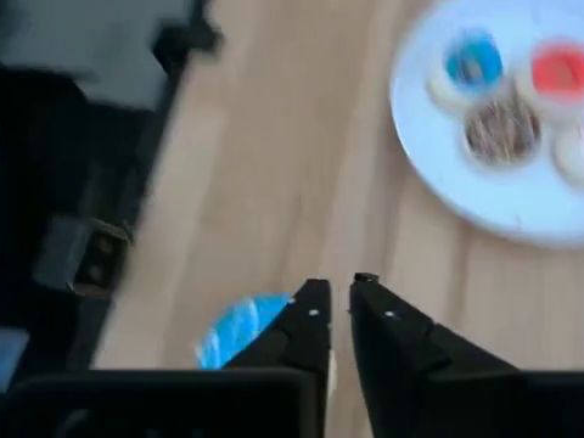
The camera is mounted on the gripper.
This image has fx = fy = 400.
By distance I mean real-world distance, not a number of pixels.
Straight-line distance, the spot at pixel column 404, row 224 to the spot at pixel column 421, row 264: 2.9 cm.
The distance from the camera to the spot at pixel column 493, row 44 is 26.4 cm.
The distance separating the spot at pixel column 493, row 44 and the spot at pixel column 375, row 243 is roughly 15.9 cm.
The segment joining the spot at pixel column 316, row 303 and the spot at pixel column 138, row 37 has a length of 34.7 cm.
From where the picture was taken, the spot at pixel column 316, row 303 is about 8.4 cm away.
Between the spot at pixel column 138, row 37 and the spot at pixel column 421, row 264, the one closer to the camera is the spot at pixel column 421, row 264.
